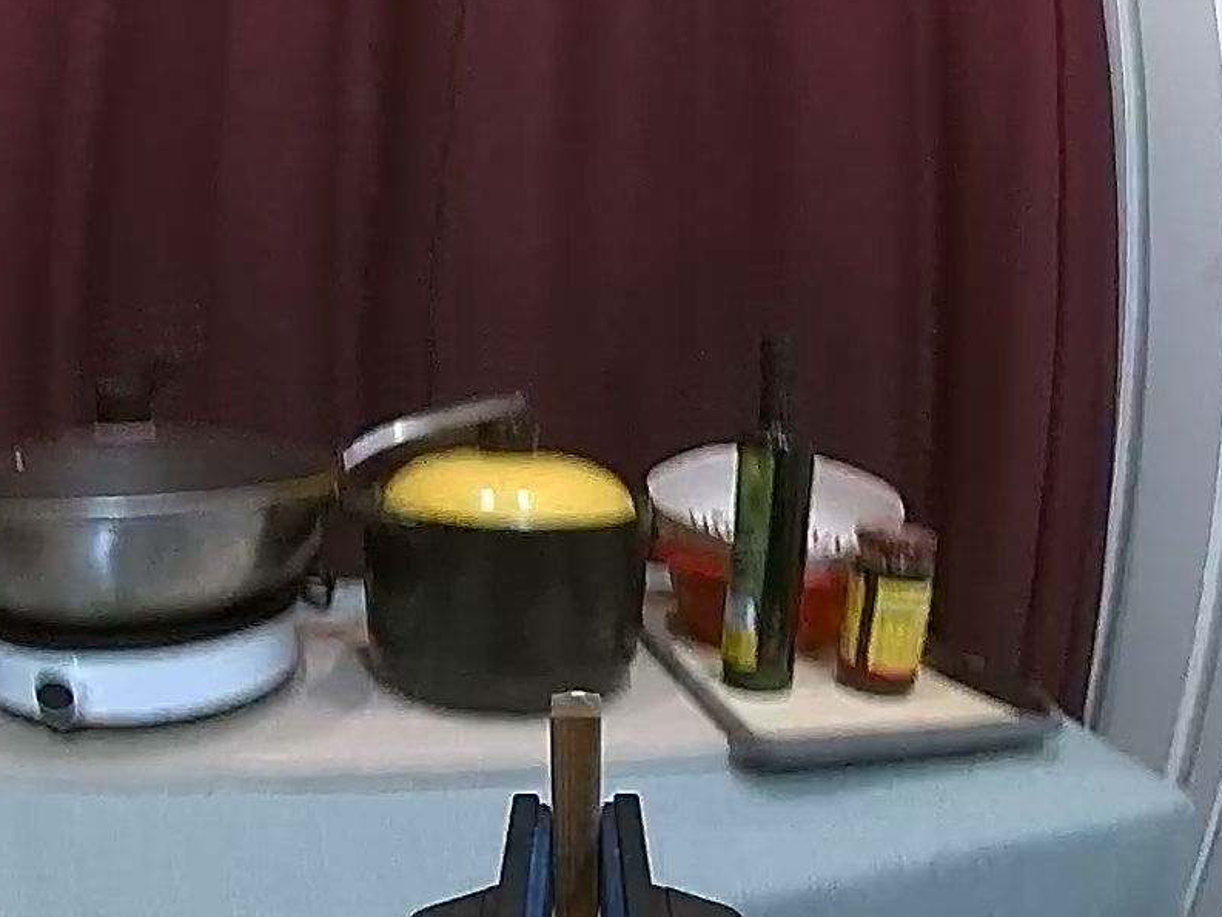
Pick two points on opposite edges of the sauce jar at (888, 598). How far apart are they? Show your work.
Real size: about 12.8 cm
Opposite edges: (876, 693), (897, 529)
Size in the image = sqrt((897 - 876)^2 + (693 - 529)^2) = 165 px
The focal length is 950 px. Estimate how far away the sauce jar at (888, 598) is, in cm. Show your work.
Depth = focal length * real size / size in the image = 950 * 12.8 / 165 = 73.7 cm
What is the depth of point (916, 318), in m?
1.044
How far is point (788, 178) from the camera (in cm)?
98.3
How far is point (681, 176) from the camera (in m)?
0.975
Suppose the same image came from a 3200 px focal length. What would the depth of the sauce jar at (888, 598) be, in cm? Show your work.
Depth = focal length * real size / size in the image = 3200 * 12.8 / 165 = 248.2 cm
